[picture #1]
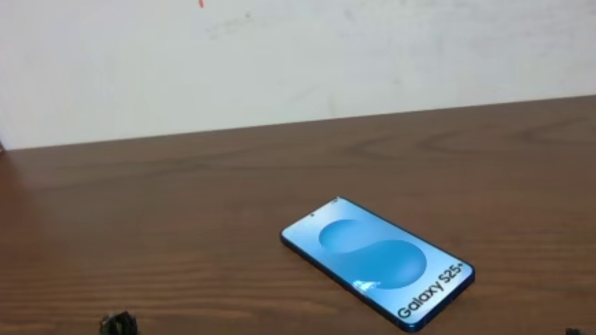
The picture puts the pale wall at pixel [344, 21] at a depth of 55.8 cm.
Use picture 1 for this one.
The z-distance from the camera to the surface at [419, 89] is 58.8 cm.
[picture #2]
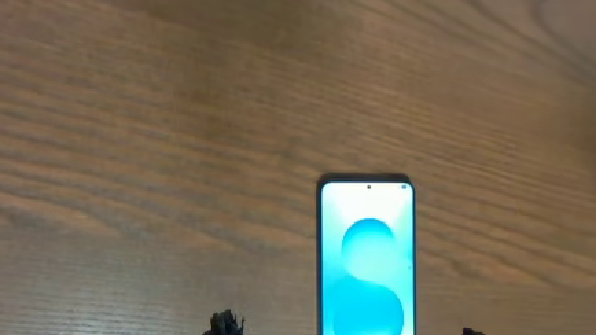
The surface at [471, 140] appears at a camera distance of 35.9 cm.
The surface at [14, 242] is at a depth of 27.3 cm.
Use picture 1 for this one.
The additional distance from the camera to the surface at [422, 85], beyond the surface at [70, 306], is 21.3 cm.
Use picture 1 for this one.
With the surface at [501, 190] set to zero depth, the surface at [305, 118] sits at 22.3 cm.
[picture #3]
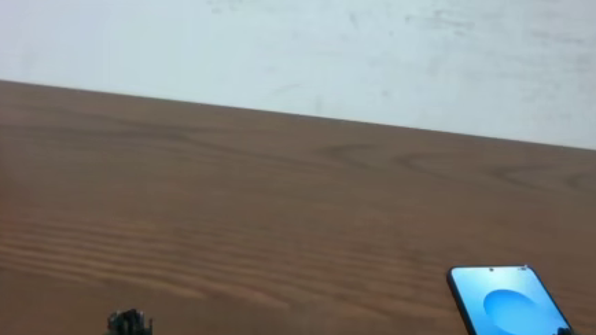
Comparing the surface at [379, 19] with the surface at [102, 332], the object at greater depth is the surface at [379, 19].
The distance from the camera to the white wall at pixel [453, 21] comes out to 54.0 cm.
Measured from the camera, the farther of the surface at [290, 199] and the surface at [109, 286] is the surface at [290, 199].
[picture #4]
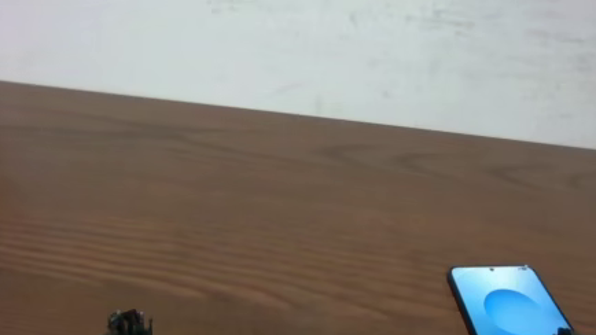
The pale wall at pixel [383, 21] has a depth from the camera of 55.3 cm.
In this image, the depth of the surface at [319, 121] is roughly 61.5 cm.
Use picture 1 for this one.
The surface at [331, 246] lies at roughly 36.5 cm from the camera.
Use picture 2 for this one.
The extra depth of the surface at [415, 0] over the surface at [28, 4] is 6.8 cm.
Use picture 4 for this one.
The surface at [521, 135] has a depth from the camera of 59.3 cm.
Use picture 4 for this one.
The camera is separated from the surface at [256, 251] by 37.3 cm.
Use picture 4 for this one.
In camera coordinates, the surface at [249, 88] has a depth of 62.4 cm.
